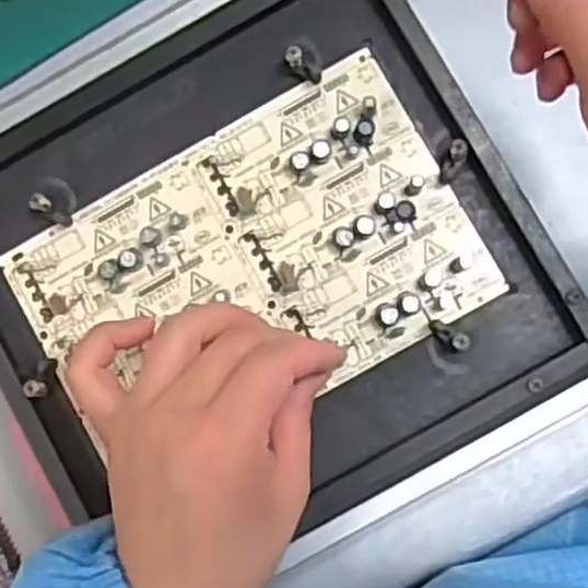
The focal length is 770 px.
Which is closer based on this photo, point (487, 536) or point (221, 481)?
point (221, 481)

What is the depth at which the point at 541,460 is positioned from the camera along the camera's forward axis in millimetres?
354

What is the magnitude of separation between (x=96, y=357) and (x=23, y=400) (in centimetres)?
6.8

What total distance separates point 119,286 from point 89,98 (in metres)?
0.095

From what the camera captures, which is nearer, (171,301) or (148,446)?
(148,446)

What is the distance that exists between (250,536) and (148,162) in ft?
0.611

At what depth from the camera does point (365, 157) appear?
1.231ft

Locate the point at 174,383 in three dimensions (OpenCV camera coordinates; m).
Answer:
(-0.048, 0.035, 0.308)

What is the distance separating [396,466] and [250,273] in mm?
113

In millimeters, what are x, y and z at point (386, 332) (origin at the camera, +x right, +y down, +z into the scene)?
(44, 18, 369)

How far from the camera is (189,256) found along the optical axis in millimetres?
376

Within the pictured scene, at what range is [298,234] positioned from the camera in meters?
0.374

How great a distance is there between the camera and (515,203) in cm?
35.9

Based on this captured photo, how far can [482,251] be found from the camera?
369 mm

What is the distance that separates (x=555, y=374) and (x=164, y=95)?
228mm

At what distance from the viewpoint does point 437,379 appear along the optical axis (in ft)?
1.205

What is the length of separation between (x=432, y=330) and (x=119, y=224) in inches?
6.29

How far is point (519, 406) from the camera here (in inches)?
14.00

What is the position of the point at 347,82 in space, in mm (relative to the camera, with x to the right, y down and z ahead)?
(26, -103, 376)

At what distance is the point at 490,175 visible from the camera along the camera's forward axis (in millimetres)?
362
